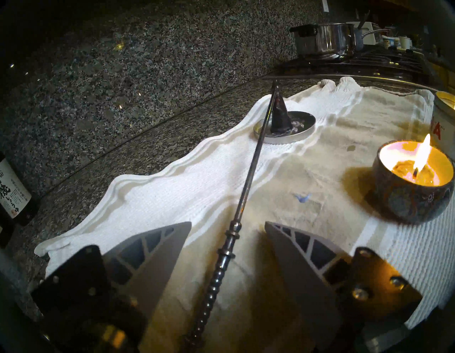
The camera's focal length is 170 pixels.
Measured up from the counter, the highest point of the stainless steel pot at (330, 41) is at 13 centimeters.
